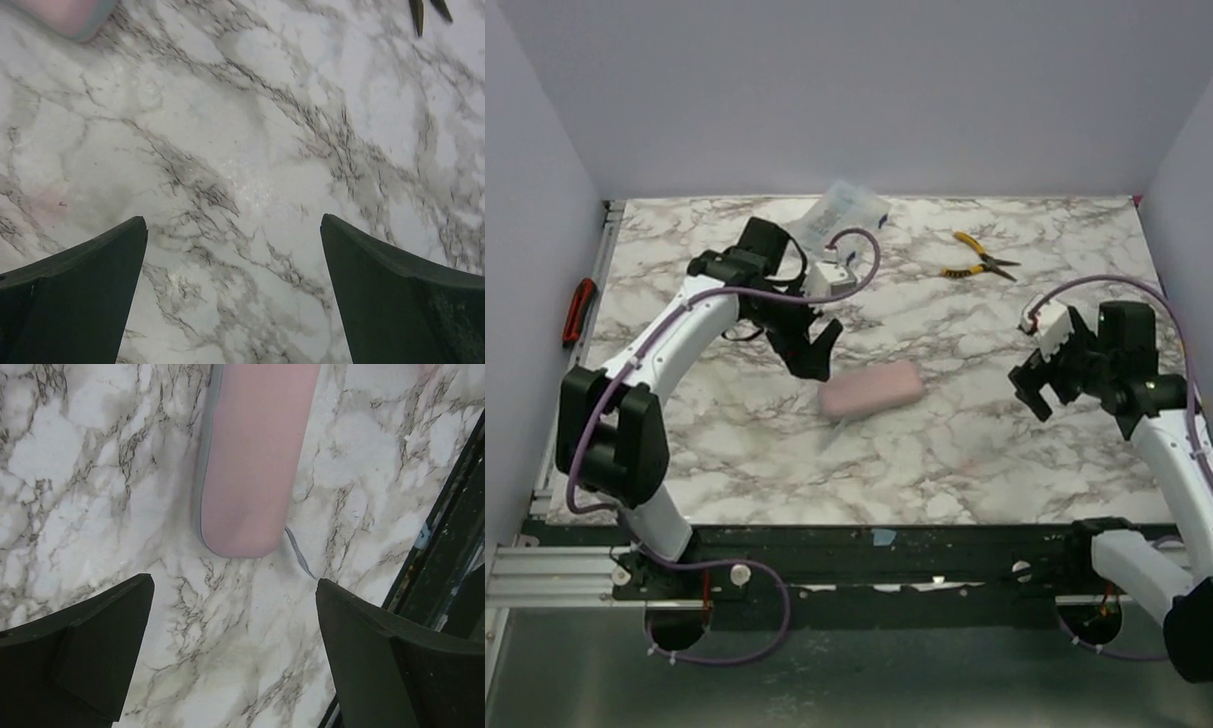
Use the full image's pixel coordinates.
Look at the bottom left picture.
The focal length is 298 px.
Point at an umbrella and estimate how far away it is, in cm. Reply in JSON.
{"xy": [253, 455], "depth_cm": 22.1}
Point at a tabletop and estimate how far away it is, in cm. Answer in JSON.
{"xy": [90, 478], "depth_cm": 23.5}
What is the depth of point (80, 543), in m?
0.24
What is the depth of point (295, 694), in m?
0.34
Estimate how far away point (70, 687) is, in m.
0.08
